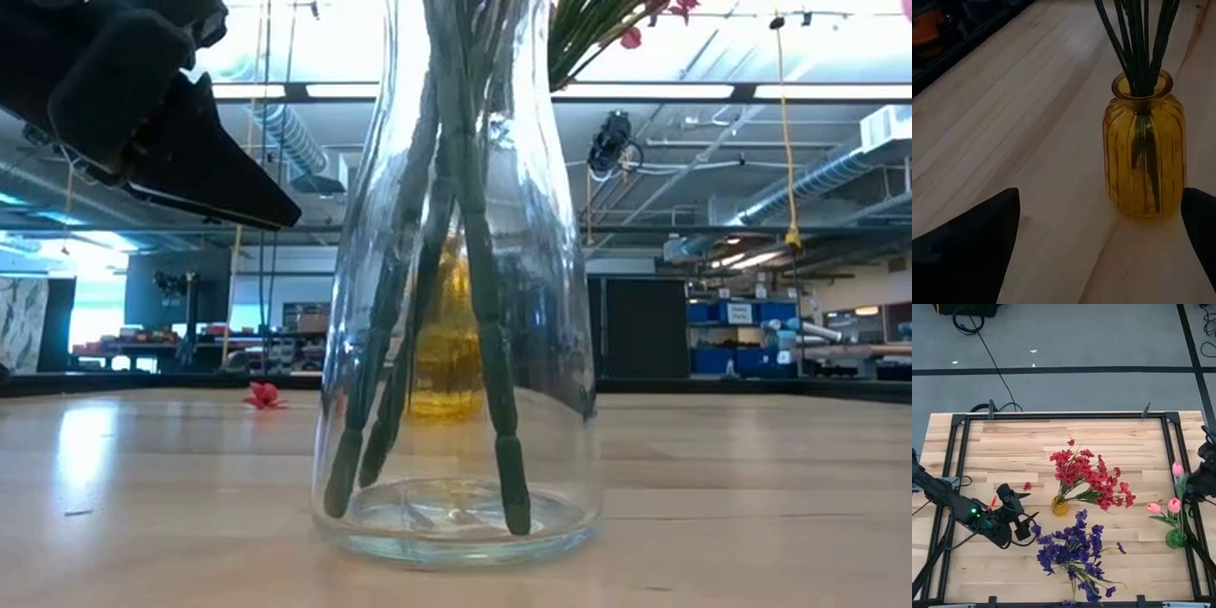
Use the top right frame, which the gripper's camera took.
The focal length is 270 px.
Of the point at (x=1046, y=44) and the yellow vase near (x=1144, y=144), the shallower in depth is the yellow vase near (x=1144, y=144).
Going straight from the point at (x=1192, y=160) to the yellow vase near (x=1144, y=144) covers 0.10 metres.
The point at (x=1192, y=160) sits 0.25 metres from the camera.
In the real scene, the point at (x=951, y=36) and the point at (x=1094, y=226) are separated by 2.82 metres, point to point.
From the look of it, the point at (x=1048, y=240) is 0.23 metres from the camera.
Seen from the camera, the point at (x=1140, y=259) lies at a depth of 0.20 metres.
The segment joining the point at (x=1048, y=240) and the point at (x=1046, y=44) has a length of 0.37 metres.
